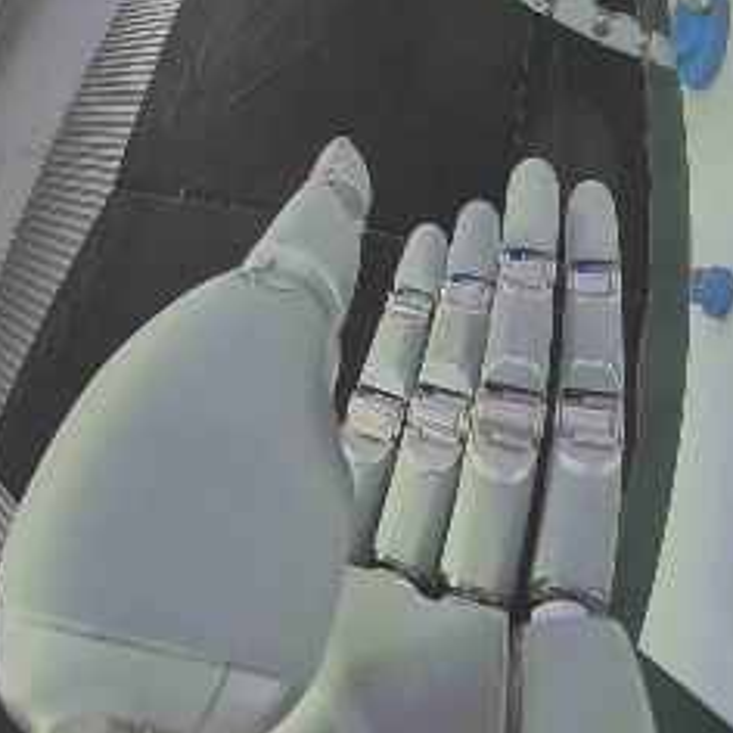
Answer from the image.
Between the point at x=277, y=79 and the point at x=7, y=206, the greater distance from the camera belongs to the point at x=7, y=206.
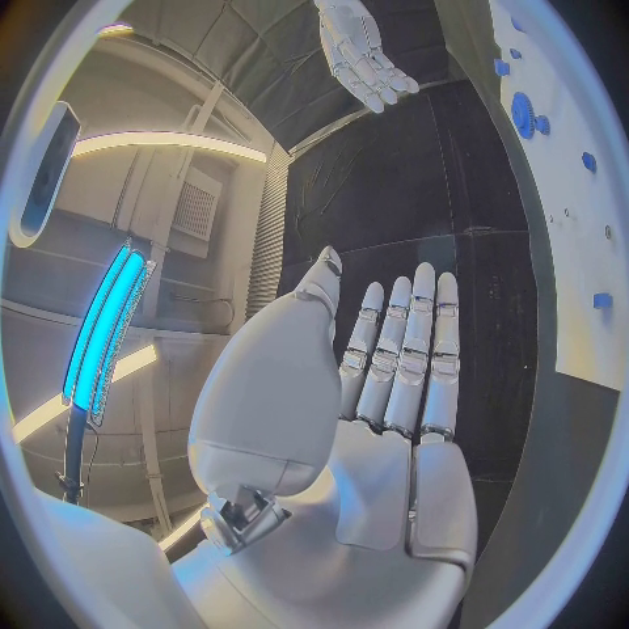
Between the point at x=247, y=308 and the point at x=305, y=194, the greater distance from the camera belongs to the point at x=247, y=308.
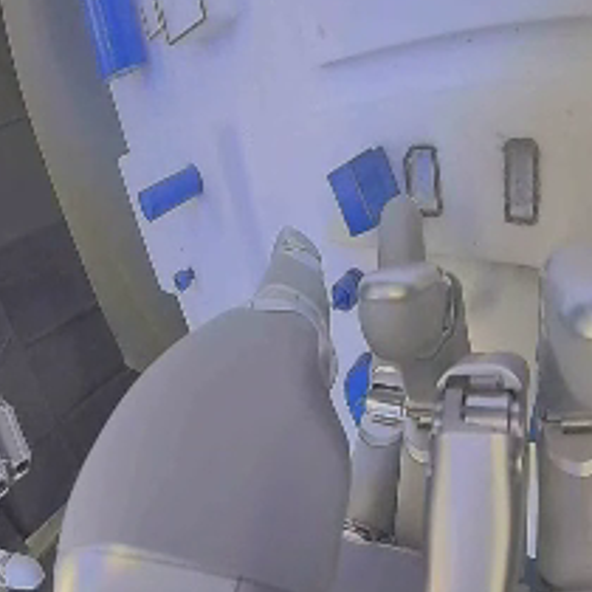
Between the point at x=142, y=252 and the point at x=7, y=322, the greater distance from the camera belongs to the point at x=7, y=322.
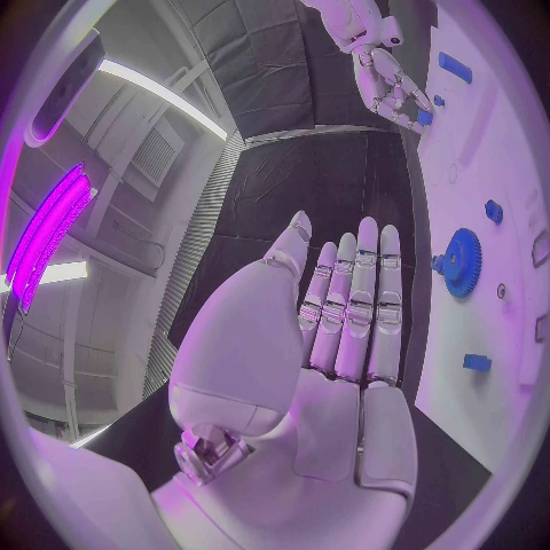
Between the point at x=380, y=217 and the point at x=201, y=288, the greater distance from the camera belongs to the point at x=201, y=288.
